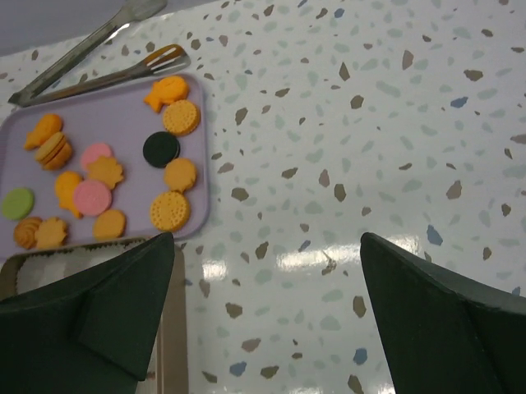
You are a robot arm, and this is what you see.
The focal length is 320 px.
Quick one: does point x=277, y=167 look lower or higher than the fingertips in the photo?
higher

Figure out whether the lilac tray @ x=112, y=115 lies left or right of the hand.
left

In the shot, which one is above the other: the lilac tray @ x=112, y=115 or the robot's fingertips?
the lilac tray @ x=112, y=115

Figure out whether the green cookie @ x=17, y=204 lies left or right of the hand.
left

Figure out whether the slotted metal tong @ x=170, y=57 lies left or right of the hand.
left

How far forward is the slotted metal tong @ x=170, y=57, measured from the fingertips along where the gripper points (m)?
~0.329 m

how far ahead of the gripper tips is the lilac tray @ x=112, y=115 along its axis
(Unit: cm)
~28.7 cm

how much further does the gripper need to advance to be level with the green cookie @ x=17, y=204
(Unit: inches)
~7.1 in

